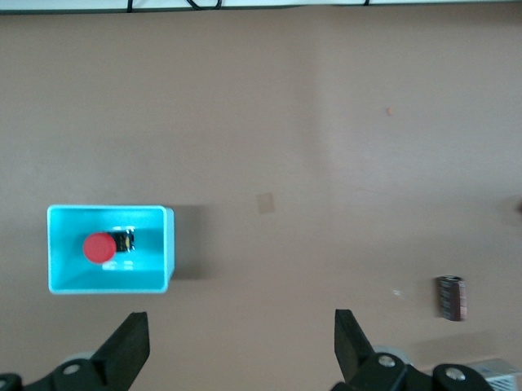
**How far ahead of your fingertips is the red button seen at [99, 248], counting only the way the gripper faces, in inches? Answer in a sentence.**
The along-axis distance from the fingertips to the red button seen at [99, 248] works out to 8.3 in.

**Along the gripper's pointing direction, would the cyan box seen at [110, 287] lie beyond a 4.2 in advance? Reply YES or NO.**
YES

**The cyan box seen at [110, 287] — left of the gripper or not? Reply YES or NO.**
YES

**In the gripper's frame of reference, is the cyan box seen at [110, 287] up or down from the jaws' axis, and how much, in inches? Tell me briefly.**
It's 2.9 in down in the gripper's frame.

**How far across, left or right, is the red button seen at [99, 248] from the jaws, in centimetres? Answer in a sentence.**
Lining my fingers up with the red button seen at [99, 248] takes a sideways move of 18.7 cm left.

